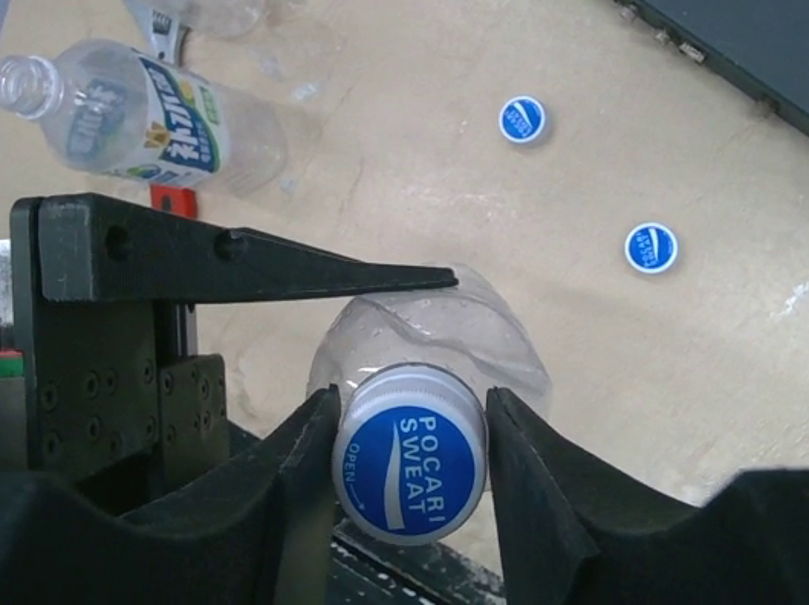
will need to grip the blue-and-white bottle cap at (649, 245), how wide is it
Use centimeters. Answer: 2.9 centimetres
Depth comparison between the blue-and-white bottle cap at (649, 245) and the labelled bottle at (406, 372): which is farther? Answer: The blue-and-white bottle cap
